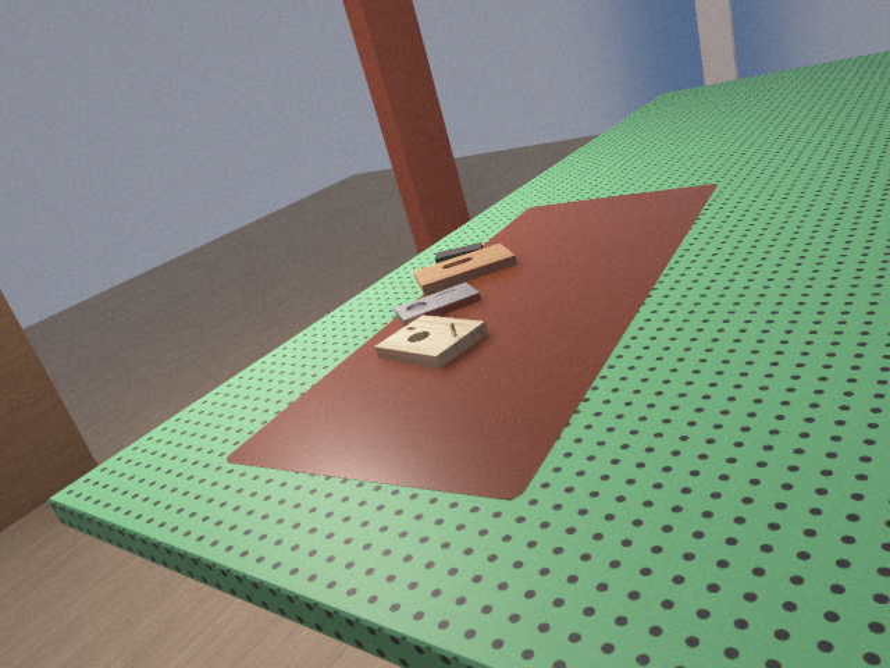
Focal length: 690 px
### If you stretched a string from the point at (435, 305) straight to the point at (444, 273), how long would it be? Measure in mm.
Approx. 98 millimeters

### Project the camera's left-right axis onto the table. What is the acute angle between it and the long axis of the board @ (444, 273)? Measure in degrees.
Approx. 12 degrees

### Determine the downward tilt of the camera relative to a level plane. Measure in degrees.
Approx. 22 degrees

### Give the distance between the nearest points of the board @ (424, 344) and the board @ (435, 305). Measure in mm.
Approx. 14 millimeters

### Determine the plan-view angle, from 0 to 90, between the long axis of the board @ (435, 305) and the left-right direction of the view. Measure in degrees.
Approx. 17 degrees

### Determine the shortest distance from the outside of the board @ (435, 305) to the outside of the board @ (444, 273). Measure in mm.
Approx. 30 millimeters

